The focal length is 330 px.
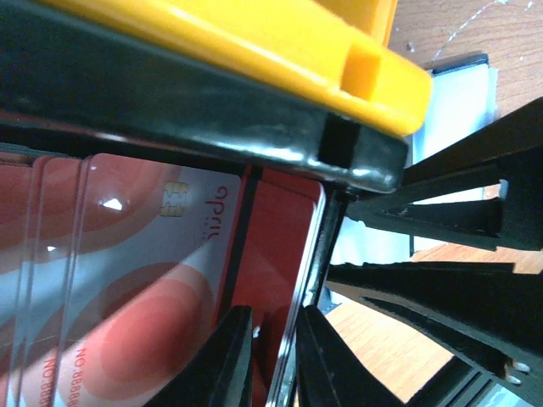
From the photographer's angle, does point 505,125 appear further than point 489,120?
No

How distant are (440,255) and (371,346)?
0.259 ft

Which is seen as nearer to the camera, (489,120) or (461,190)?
(461,190)

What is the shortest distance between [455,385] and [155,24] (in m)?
0.361

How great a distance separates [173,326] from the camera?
0.380 ft

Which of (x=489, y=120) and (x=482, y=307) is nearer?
(x=482, y=307)

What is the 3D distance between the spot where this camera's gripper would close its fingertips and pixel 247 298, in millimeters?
19

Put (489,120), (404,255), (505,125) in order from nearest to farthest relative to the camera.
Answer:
(505,125)
(404,255)
(489,120)

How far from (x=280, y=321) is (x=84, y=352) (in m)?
0.061

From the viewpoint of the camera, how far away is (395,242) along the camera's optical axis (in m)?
0.187

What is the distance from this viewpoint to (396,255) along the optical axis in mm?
190

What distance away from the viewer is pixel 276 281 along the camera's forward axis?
0.333 feet

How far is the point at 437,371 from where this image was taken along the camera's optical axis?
0.266 meters

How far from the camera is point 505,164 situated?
0.098 metres

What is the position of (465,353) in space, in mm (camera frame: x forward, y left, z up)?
(112, -67, -51)

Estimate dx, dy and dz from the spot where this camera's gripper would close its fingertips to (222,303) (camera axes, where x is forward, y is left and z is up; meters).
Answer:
(0.026, 0.018, -0.001)

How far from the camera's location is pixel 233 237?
117 millimetres

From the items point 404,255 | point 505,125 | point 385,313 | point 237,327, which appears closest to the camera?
point 237,327

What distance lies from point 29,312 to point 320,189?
0.282 ft

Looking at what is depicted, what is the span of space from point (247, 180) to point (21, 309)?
0.073 metres

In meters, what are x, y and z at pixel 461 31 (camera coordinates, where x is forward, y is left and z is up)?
(0.186, -0.110, 0.098)

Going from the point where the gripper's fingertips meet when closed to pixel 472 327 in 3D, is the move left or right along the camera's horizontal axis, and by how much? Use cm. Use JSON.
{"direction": "right", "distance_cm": 5.0}

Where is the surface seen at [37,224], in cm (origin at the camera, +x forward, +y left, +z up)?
(8.6, 6.0, -0.5)

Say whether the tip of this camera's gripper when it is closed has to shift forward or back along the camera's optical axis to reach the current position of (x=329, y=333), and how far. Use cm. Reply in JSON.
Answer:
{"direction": "back", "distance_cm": 2.1}

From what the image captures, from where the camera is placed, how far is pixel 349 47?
43mm

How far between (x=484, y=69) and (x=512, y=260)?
186mm

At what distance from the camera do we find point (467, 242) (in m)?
0.142
